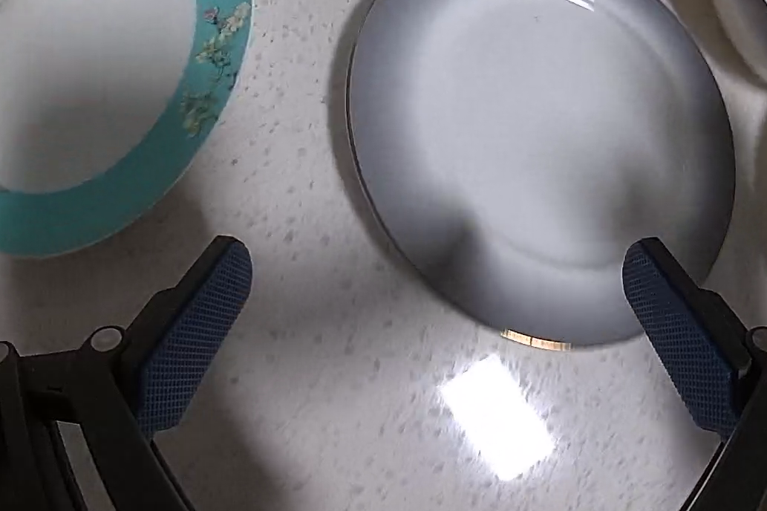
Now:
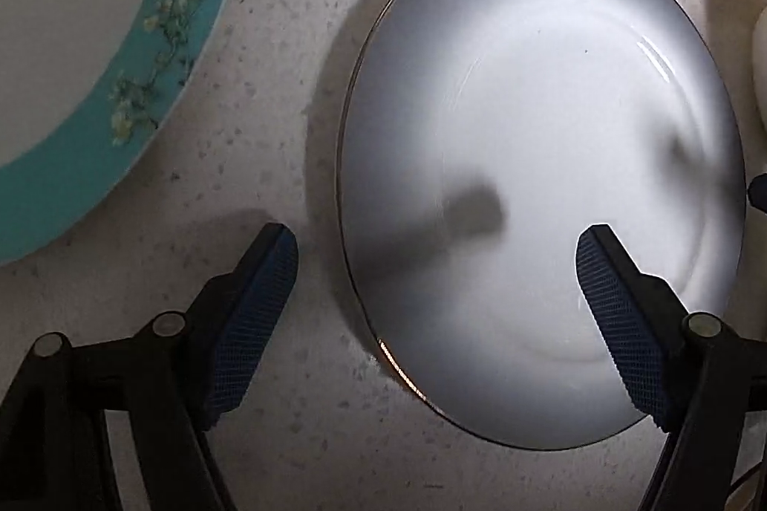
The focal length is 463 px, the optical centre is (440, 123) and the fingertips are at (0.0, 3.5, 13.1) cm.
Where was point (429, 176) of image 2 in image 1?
[424, 134]
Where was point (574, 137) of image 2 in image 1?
[537, 84]
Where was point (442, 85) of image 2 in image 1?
[420, 66]
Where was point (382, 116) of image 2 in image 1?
[377, 97]
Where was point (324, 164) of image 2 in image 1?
[342, 136]
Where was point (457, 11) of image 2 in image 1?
[420, 11]
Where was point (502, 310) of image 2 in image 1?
[515, 232]
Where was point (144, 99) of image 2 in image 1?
[206, 104]
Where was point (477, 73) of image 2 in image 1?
[447, 52]
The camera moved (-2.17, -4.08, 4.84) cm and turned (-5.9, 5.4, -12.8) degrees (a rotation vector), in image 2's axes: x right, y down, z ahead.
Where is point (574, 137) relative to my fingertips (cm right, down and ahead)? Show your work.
Match in image 1: (537, 84)
Lens distortion: small
Without the rotation = (537, 84) rotated by (5.9, -5.4, 12.8) degrees = (505, 54)
Parallax in y = 54 - 137 = -83 px
Pixels from centre = 54 - 123 = -69 px
Depth = (focal length * move down - pixels from centre * move ahead) / parallax = (463 * (-4.08) - (-69) * 4.84) / (-83) = (-1889.04 - (-333.96)) / (-83) = -1555.08 / (-83) = 18.7 cm
Right of the camera ~ 5.6 cm
Down from the camera ~ 0.6 cm
From the fingertips = (right, down, depth) - fingertips = (5.6, 0.6, 18.7) - (0.0, 3.5, 13.1) = (5.6, -2.9, 5.6) cm
Would the fingertips close on that exact spot? no
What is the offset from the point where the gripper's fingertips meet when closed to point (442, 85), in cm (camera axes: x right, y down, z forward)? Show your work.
Match in image 1: (420, 66)
Lens distortion: small
Without the rotation = (420, 66) rotated by (5.9, -5.4, 12.8) degrees = (394, 9)
Parallax in y = 9 - 85 = -76 px
Pixels from centre = 9 - 123 = -114 px
Depth = (focal length * move down - pixels from centre * move ahead) / parallax = (463 * (-4.08) - (-114) * 4.84) / (-76) = (-1889.04 - (-551.76)) / (-76) = -1337.28 / (-76) = 17.6 cm
Right of the camera = (x - centre x) * depth / focal length = (442 - 440) * 17.6 / 463 = 0.1 cm
Down from the camera = (y - centre y) * depth / focal length = (85 - 123) * 17.6 / 463 = -1.4 cm
From the fingertips = (right, down, depth) - fingertips = (0.1, -1.4, 17.6) - (0.0, 3.5, 13.1) = (0.1, -4.9, 4.5) cm
Would the fingertips close on that exact spot? no
